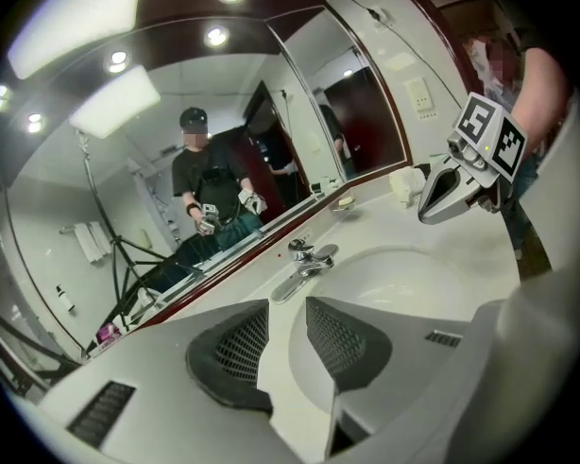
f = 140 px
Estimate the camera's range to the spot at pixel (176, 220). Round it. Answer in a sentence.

From the lens, the spot at pixel (176, 220) is about 68 in away.

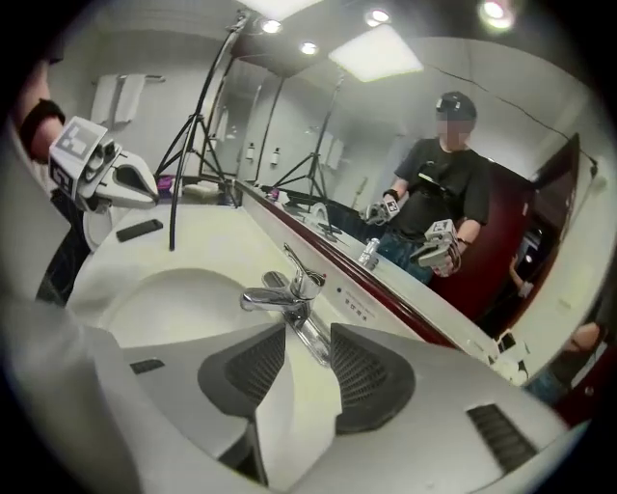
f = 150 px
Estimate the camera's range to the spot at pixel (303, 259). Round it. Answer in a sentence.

From the lens, the spot at pixel (303, 259) is about 16 in away.

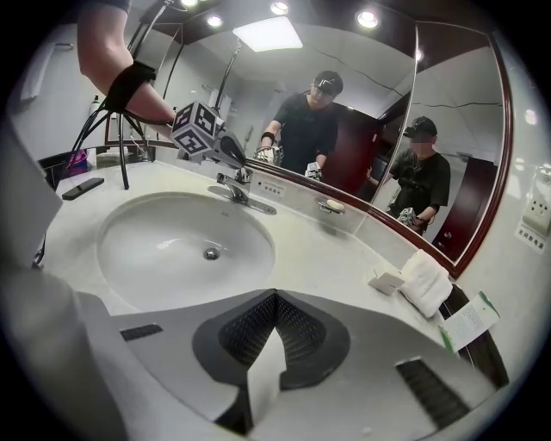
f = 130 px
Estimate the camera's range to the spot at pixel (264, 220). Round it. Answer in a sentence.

From the lens, the spot at pixel (264, 220) is about 15 in away.

